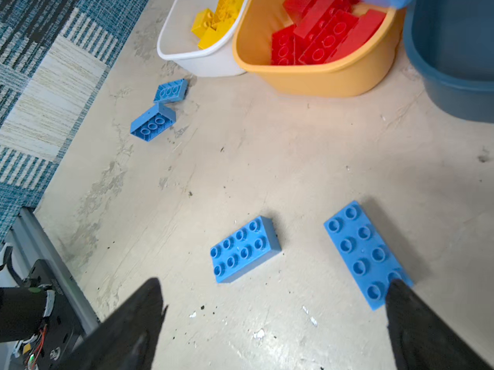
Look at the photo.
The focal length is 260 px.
Suppose the blue lego @ column 373, row 265 was the goal and the gripper had been traveling to the left as the camera sees it. Has it overshot or stopped short?
A) overshot
B) stopped short
Answer: A
Say the yellow-orange container @ column 342, row 78 is blown rightward. Does it drift toward the edge or the middle of the image?
A) the edge
B) the middle
Answer: A
